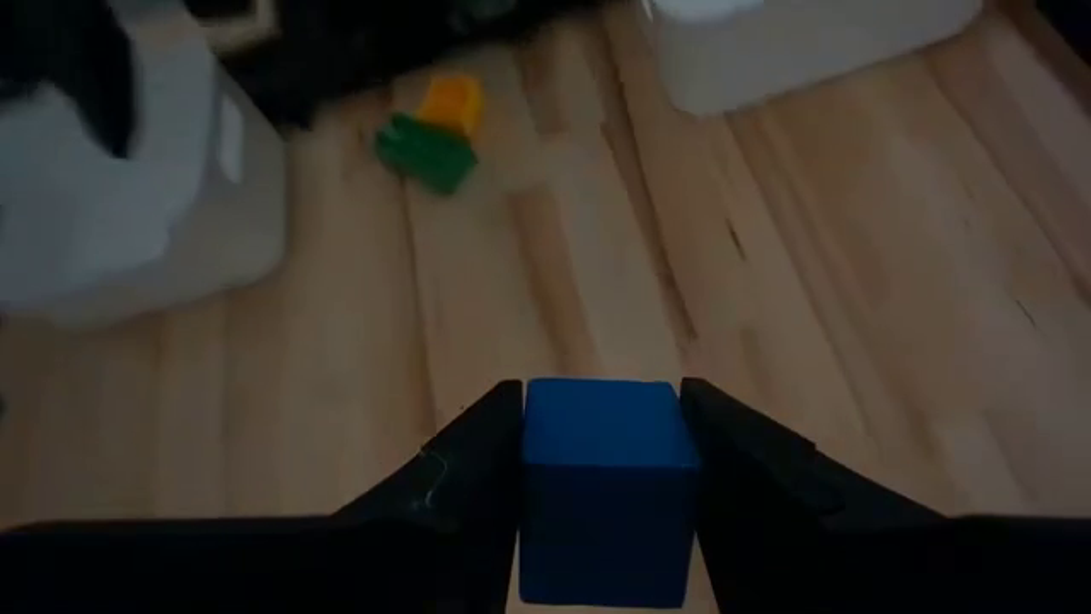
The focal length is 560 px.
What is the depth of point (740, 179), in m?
0.313
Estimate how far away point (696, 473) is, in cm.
8.5
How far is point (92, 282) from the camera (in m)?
0.330
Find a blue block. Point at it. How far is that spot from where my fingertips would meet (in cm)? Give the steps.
Where the fingertips would meet: pixel (605, 404), depth ≈ 10.9 cm
Blue block: pixel (607, 486), depth ≈ 8.5 cm
Forward = object depth − fingertip depth = 8.5 − 10.9 = -2.4 cm
Right of the fingertips ≈ -0.2 cm
Down from the fingertips ≈ 0.9 cm
Total distance = √(forward² + right² + down²) = √((-2.4)² + (-0.2)² + 0.9²) = 2.6 cm
